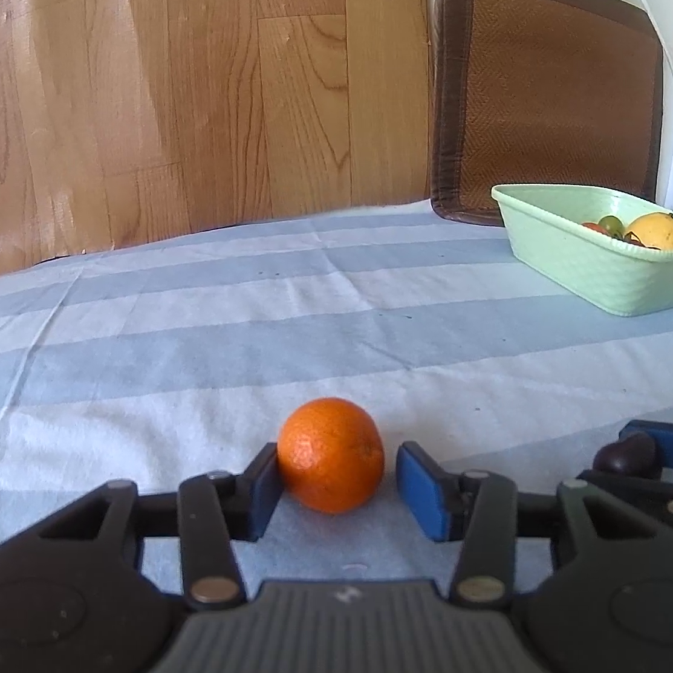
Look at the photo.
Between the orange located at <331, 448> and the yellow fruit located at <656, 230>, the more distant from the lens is the yellow fruit.
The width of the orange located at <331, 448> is 3 cm.
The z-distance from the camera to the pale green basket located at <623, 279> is 24 cm.
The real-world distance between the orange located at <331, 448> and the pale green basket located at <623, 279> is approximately 22 cm.
